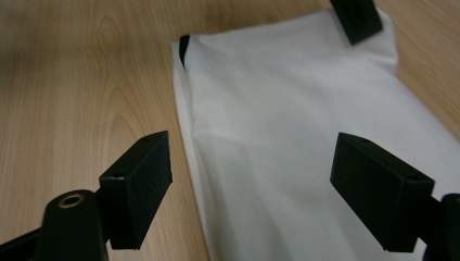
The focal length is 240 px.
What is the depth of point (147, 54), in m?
0.218
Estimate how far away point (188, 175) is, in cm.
16.4
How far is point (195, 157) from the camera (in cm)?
17.0
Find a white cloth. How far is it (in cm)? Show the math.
Location: (278, 87)
Edge pixels: (190, 170), (439, 123)
Span in pixels = sqrt((439 - 190)**2 + (170 - 123)**2) = 253 px
Real span ~ 19.1 cm
Depth = focal length * real span / span in pixels = 240 * 19.1 / 253 = 18.1 cm
